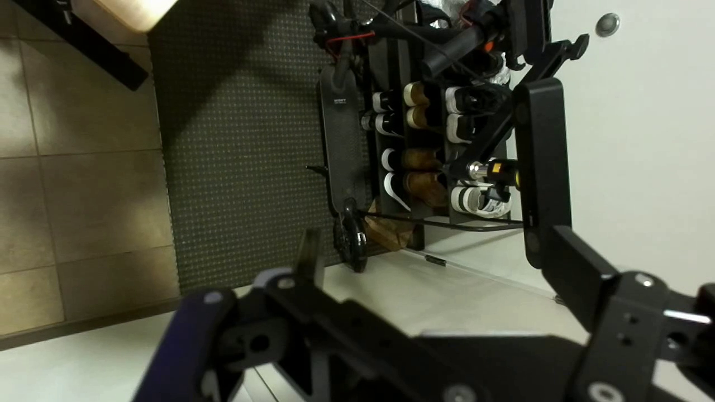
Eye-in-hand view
Pixel [30, 65] and the scooter located at [342, 139]: distance? I need it in m.
Answer:
about 1.08 m
What's the 3D distance pixel [185, 235] to pixel [5, 341]? I need it in m.
Answer:
about 0.60 m
The scooter located at [342, 139] — depth? I need it in m.
Answer:
about 1.78 m
does pixel [185, 235] sit closer to the lens than pixel [30, 65] does
Answer:
no
